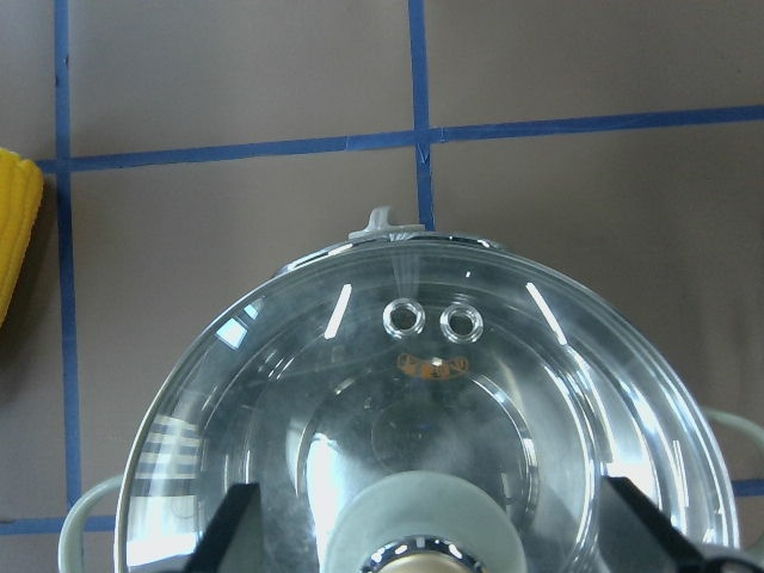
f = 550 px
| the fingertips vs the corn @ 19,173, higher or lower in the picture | lower |
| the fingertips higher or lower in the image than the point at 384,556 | higher |
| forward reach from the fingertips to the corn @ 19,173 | 7.5 inches |
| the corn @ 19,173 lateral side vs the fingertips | left |
